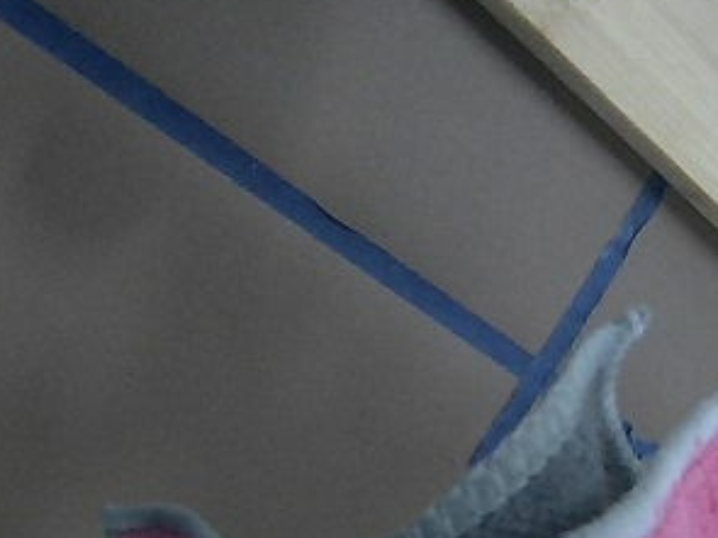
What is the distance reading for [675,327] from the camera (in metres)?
0.417

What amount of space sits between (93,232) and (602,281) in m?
0.176

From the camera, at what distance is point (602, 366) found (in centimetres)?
17.3

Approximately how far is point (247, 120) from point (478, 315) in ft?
0.337

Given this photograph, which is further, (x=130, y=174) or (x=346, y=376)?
(x=346, y=376)

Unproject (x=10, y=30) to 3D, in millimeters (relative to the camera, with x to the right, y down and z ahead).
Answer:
(-97, -66, 332)

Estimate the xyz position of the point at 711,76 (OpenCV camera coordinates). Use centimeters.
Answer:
(12.3, -6.8, 39.0)

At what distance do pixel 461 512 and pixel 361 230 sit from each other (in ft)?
0.747

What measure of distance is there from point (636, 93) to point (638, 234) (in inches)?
2.13

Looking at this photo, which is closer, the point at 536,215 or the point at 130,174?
the point at 130,174

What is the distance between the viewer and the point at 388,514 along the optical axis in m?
0.390

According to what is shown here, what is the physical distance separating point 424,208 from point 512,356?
0.207ft

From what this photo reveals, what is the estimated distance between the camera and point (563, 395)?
166 millimetres

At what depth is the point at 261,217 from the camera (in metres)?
0.361

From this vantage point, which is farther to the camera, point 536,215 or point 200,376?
point 536,215

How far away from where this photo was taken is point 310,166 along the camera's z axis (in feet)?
1.193

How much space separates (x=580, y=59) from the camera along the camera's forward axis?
1.223 ft

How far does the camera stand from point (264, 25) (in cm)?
35.3

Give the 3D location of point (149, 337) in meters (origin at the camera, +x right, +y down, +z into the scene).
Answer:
(-0.064, 0.021, 0.355)

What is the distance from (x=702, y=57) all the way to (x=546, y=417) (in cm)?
26.1

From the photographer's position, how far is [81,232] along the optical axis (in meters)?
0.345
